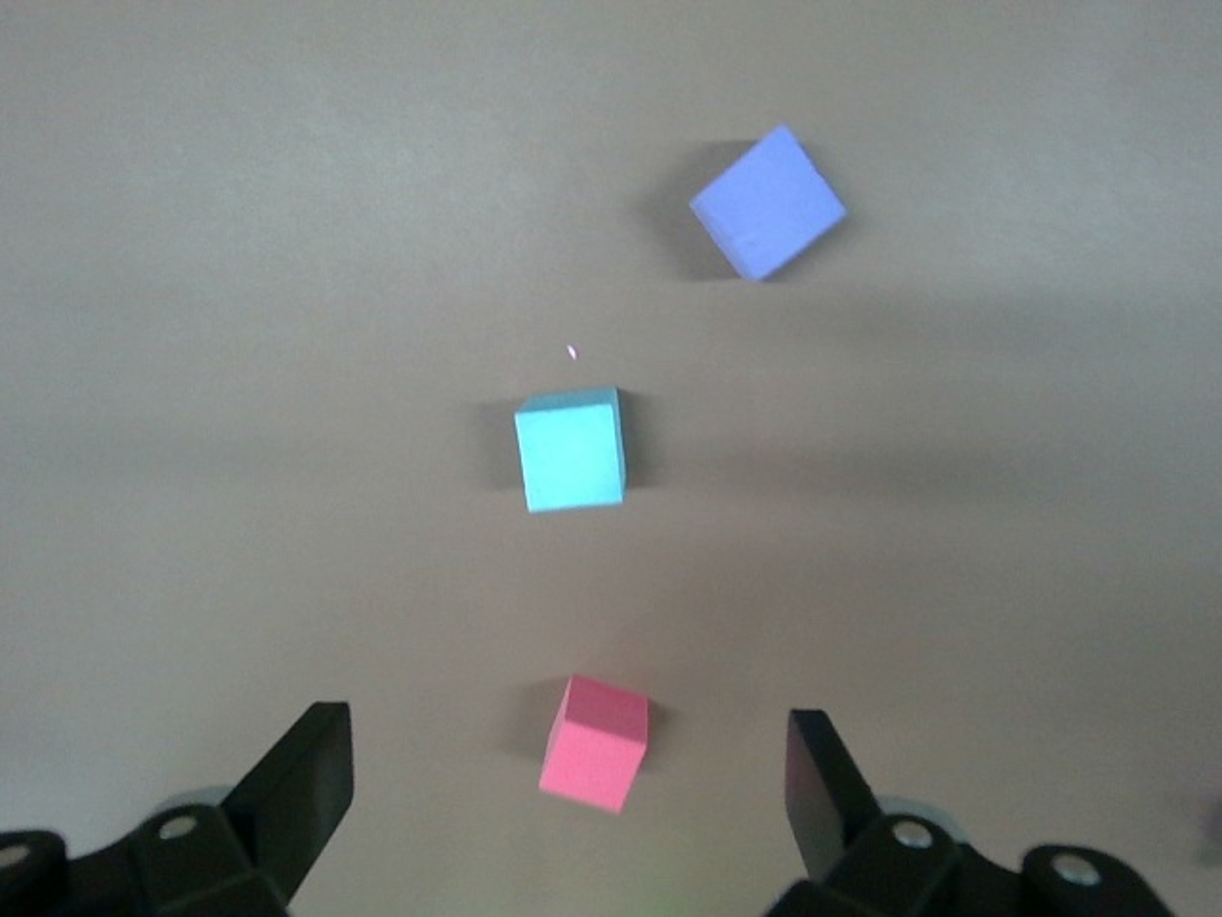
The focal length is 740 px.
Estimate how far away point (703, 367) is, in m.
0.491
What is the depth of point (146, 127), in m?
0.457
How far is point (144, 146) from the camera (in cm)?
46.1
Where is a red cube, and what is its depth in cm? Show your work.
Location: (596, 742)
Opposite edges: (579, 801), (615, 688)
Apparent size = sqrt((615 - 579)**2 + (801 - 688)**2) = 119 px
Physical size ~ 8.2 cm
Depth = focal length * physical size / apparent size = 740 * 8.2 / 119 = 51.0 cm
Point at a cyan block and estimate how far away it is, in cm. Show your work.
Location: (571, 451)
Opposite edges: (520, 458), (622, 445)
Apparent size = sqrt((622 - 520)**2 + (458 - 445)**2) = 103 px
Physical size ~ 6.2 cm
Depth = focal length * physical size / apparent size = 740 * 6.2 / 103 = 44.5 cm
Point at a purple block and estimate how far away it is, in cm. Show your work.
Location: (768, 203)
Opposite edges: (716, 246), (816, 168)
Apparent size = sqrt((816 - 716)**2 + (246 - 168)**2) = 127 px
Physical size ~ 6.6 cm
Depth = focal length * physical size / apparent size = 740 * 6.6 / 127 = 38.5 cm
